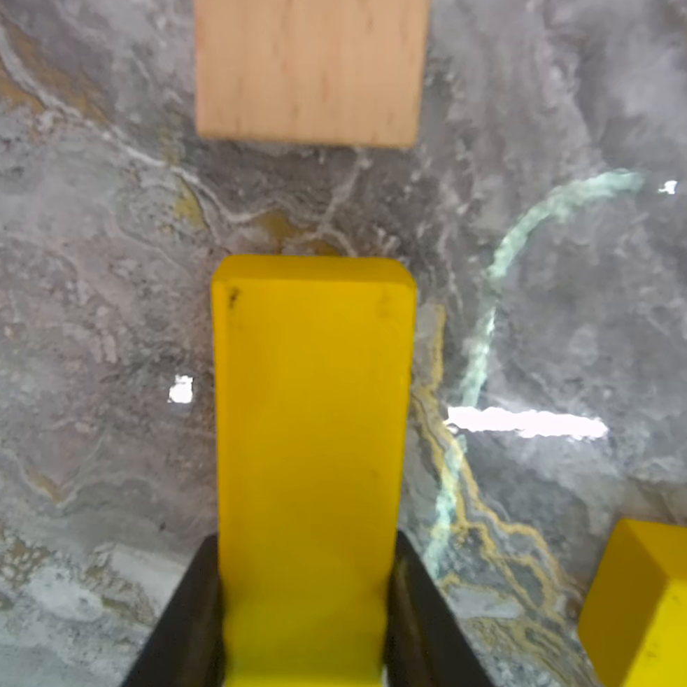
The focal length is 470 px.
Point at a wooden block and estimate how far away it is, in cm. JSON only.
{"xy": [312, 6], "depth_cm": 5.8}
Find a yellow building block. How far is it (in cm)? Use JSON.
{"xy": [312, 397], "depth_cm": 7.2}
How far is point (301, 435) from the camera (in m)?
0.073
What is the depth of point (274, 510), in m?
0.076
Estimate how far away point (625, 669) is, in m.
0.087
